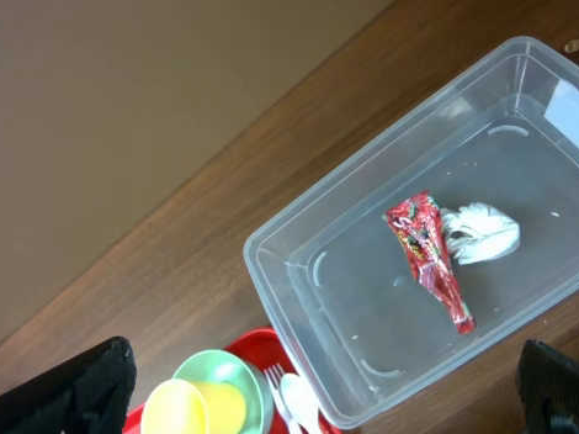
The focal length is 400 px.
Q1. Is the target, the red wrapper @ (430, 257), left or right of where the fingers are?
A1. right

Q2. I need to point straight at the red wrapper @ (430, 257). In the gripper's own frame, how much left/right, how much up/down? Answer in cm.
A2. right: 9.6 cm, down: 12.3 cm

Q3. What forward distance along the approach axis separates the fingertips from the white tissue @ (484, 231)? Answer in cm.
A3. 25.8 cm

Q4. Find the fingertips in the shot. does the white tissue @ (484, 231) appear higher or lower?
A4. higher

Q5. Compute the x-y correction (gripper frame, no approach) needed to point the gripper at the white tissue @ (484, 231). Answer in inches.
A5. right: 5.7 in, down: 3.9 in

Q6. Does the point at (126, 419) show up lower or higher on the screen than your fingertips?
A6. lower

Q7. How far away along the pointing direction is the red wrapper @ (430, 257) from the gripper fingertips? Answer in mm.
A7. 251 mm

